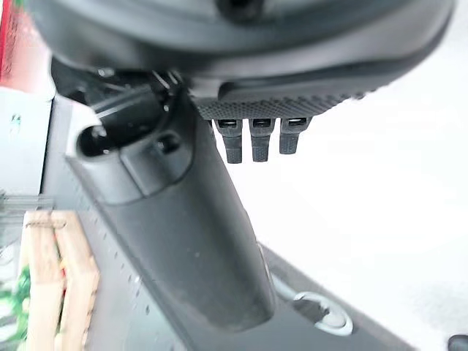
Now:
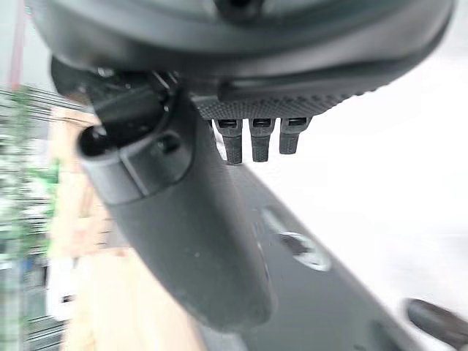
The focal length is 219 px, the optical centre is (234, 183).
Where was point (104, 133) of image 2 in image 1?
on the gripper
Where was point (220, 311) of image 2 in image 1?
on the gripper
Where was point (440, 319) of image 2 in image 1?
out of view
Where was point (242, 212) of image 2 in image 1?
on the gripper
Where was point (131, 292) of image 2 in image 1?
out of view
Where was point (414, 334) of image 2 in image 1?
out of view
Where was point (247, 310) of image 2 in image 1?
on the gripper
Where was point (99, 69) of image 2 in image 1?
on the gripper
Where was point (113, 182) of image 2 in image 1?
on the gripper
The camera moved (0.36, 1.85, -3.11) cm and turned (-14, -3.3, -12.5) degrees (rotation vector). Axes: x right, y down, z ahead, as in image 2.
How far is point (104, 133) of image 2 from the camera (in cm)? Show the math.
Match in image 1: it moves with the camera, so can't triangulate
Depth by eye ≈ 5.4 cm
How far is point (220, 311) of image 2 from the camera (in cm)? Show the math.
Match in image 1: it moves with the camera, so can't triangulate
Depth by eye ≈ 7.3 cm
